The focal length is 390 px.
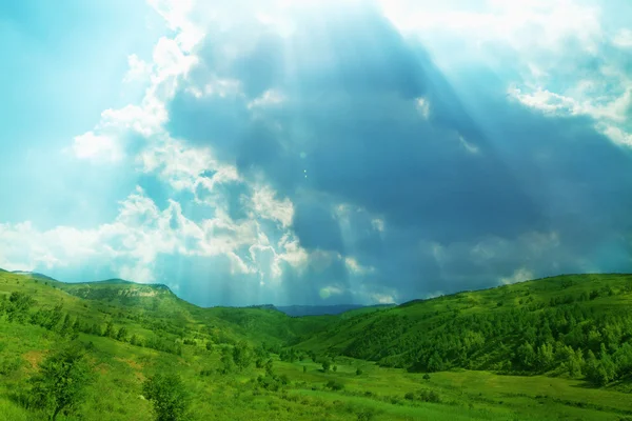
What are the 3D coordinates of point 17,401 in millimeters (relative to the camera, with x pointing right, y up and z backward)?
(-29969, -19186, -38656)

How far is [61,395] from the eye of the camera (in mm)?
37656

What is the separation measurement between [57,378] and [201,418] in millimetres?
21833

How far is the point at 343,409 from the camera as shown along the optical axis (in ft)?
224

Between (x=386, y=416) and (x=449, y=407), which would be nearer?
(x=386, y=416)

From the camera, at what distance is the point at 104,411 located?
155ft

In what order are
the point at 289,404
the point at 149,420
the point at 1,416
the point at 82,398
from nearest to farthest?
the point at 1,416 < the point at 82,398 < the point at 149,420 < the point at 289,404

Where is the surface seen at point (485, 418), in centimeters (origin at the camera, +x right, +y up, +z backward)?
(2998, -3689, -6831)

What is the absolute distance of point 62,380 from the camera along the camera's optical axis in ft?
126

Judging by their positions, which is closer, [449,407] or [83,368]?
[83,368]

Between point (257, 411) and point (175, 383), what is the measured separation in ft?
72.1

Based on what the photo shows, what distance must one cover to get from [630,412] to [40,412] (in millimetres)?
95069

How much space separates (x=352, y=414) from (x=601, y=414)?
47947 millimetres

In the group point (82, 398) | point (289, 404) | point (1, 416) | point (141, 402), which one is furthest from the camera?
point (289, 404)

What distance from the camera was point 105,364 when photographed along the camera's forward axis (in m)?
76.1

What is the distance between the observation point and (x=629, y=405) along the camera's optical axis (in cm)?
7975

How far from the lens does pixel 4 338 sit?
6862cm

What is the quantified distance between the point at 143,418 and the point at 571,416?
7223 cm

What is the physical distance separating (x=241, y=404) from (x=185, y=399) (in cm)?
2202

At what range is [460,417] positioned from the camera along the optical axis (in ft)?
223

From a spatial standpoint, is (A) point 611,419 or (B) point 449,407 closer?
(A) point 611,419

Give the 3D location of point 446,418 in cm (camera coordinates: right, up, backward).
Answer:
(2233, -3571, -6612)

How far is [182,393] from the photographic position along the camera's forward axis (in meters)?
46.2
